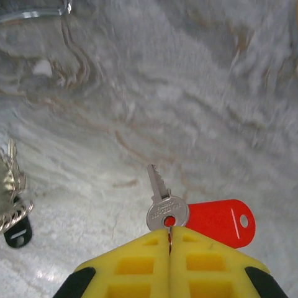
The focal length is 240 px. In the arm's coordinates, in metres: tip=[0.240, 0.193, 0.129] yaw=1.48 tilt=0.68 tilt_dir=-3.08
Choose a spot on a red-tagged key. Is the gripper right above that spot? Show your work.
Red-tagged key: pixel (166, 211)
Going straight down, the gripper lands at: (186, 222)
Gap right in the picture ~ -0.002 m
Gap up in the picture ~ 0.011 m
Picture right, in the arm's axes = (cos(yaw), sin(yaw)) = (cos(1.48), sin(1.48)) = (0.091, 0.996)
Picture up, in the arm's axes = (-sin(yaw), cos(yaw)) = (-0.996, 0.091)
Move = gap right * picture right + gap up * picture up = -0.002 * (0.091, 0.996) + 0.011 * (-0.996, 0.091) = (-0.011, -0.001) m
New position = tip + move = (0.240, 0.193) + (-0.011, -0.001) = (0.229, 0.192) m
Length of the move = sqrt((-0.011)**2 + (-0.001)**2) = 0.011 m
Lined up (within 0.02 m)? 0.011 < 0.02, so yes
